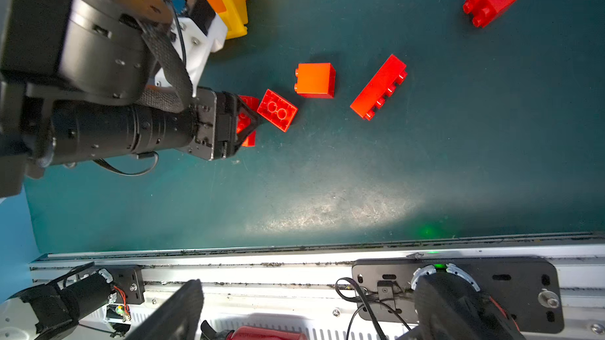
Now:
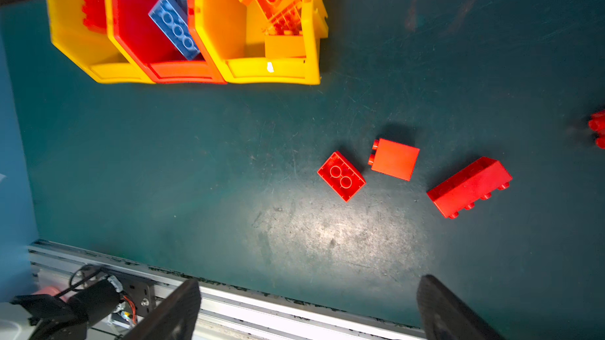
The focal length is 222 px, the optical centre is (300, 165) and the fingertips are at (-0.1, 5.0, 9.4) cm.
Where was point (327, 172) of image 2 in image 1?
[265, 109]
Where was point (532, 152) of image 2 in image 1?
[427, 47]
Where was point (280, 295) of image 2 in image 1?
[251, 247]
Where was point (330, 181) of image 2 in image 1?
[269, 116]
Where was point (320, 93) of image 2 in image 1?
[253, 47]
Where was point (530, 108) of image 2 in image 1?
[417, 10]
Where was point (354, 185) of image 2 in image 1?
[289, 114]
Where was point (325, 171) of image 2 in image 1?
[264, 109]
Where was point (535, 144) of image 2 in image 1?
[428, 39]
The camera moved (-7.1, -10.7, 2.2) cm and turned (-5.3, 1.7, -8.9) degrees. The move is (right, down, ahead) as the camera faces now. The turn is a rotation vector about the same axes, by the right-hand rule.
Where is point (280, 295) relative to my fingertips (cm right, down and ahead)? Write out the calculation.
Match in image 1: (251, 247)
Lens distortion: small
With the camera's turn undone = (251, 247) rotated by (5.3, -1.7, 8.9) degrees = (235, 216)
Parallax in y = 216 - 295 = -79 px
Pixels from centre = 216 - 165 = 51 px
Depth = (focal length * move down - pixels from centre * move ahead) / parallax = (222 * (-10.7) - 51 * 2.2) / (-79) = (-2375.4 - 112.2) / (-79) = -2487.6 / (-79) = 31.5 cm
Right of the camera ~ -2.8 cm
Down from the camera ~ 17.4 cm
From the fingertips = (right, down, depth) - fingertips = (-2.8, 17.4, 31.5) - (-0.1, 5.0, 9.4) = (-2.7, 12.4, 22.1) cm
Between the fingers? no
